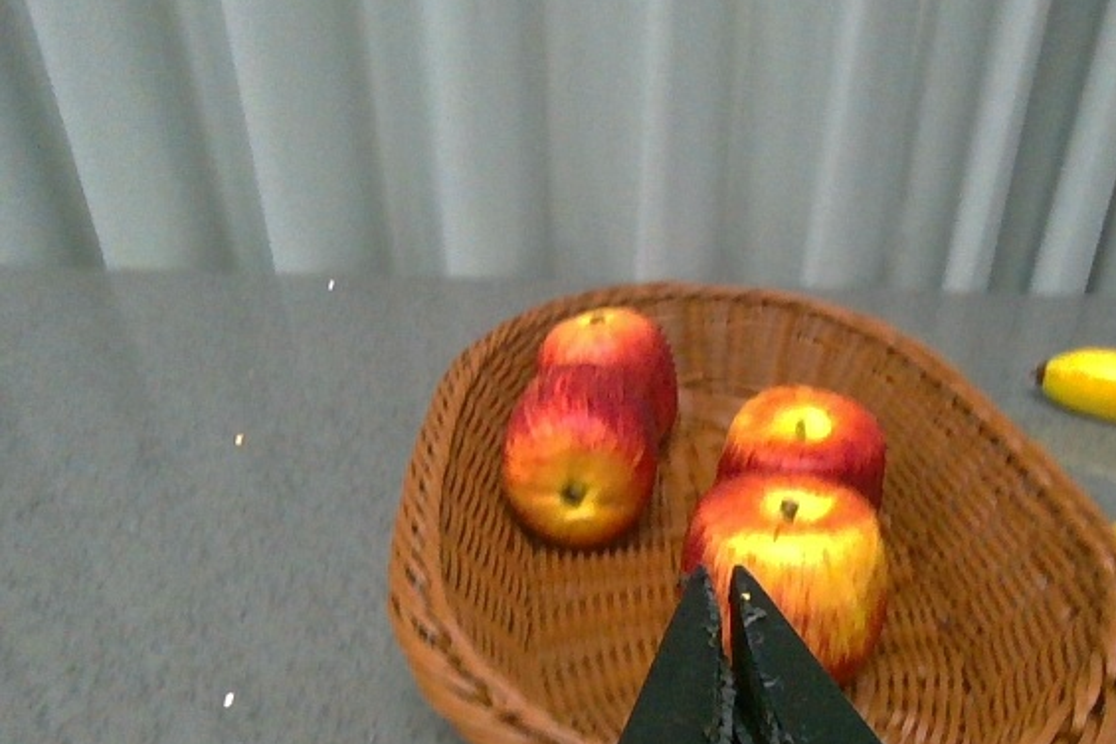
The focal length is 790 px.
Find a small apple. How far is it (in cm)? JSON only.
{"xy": [806, 430], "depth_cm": 30.4}
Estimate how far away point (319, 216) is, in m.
0.660
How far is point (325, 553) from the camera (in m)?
0.347
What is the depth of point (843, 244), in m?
0.653
